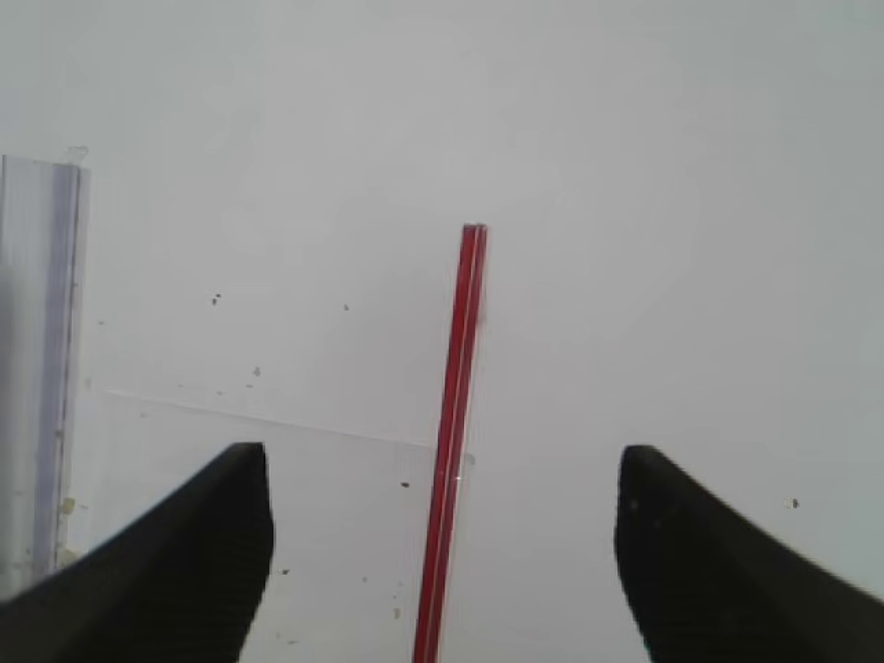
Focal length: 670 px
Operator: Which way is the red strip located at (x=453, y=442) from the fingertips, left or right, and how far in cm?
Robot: Right 0.5 cm.
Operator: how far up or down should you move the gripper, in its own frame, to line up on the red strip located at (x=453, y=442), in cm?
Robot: Down 8.5 cm.
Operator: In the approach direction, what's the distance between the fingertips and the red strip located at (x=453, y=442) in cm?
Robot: 15.0 cm.
